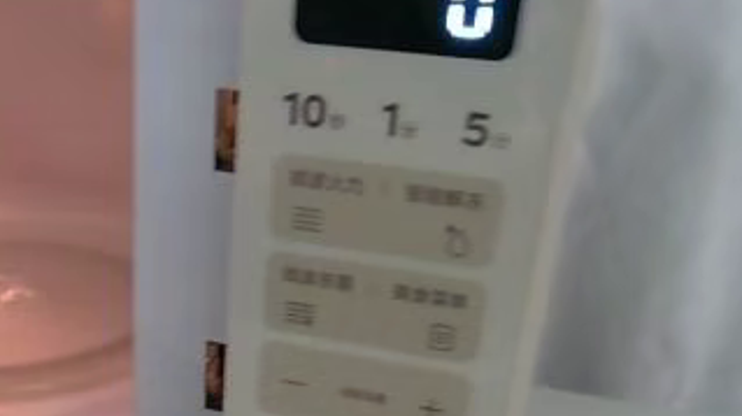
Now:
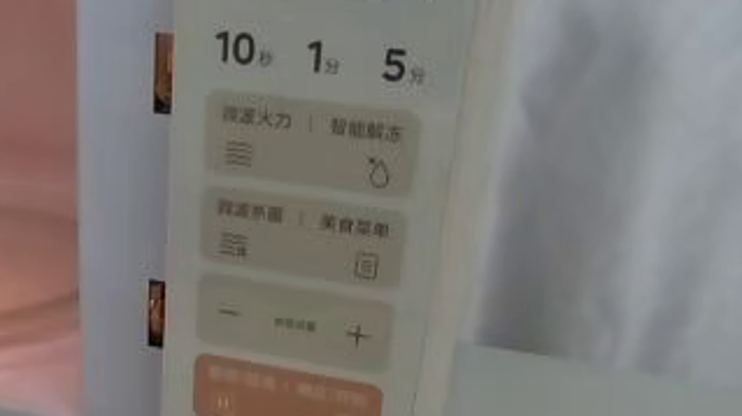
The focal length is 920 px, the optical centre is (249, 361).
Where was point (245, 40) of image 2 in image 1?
[315, 102]
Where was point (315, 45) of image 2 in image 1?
[391, 108]
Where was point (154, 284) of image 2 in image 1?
[212, 345]
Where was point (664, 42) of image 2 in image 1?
[731, 72]
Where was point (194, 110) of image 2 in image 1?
[260, 175]
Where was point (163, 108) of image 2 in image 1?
[225, 165]
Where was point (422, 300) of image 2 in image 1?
[501, 375]
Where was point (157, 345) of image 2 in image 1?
[215, 408]
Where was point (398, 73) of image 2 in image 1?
[480, 138]
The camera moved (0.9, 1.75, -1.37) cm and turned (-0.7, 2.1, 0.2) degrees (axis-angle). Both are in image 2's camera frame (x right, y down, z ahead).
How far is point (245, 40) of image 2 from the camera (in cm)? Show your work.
Same point in image 1: (315, 102)
Lens distortion: small
Corrected for the turn = (315, 102) rotated by (0.7, -2.1, -0.2) degrees = (280, 90)
Disparity in y = 90 - 40 = 50 px
Pixels from centre = 90 - 361 = -271 px
Depth = (focal length * move down - pixels from centre * move ahead) / disparity = (920 * 1.75 - (-271) * (-1.37)) / 50 = (1610 - 371.27) / 50 = 1238.73 / 50 = 24.8 cm
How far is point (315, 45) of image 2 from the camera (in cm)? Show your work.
Same point in image 1: (391, 108)
Lens distortion: small
Corrected for the turn = (391, 108) rotated by (0.7, -2.1, -0.2) degrees = (356, 97)
Disparity in y = 97 - 45 = 52 px
Pixels from centre = 97 - 361 = -264 px
Depth = (focal length * move down - pixels from centre * move ahead) / disparity = (920 * 1.75 - (-264) * (-1.37)) / 52 = (1610 - 361.68) / 52 = 1248.32 / 52 = 24.0 cm
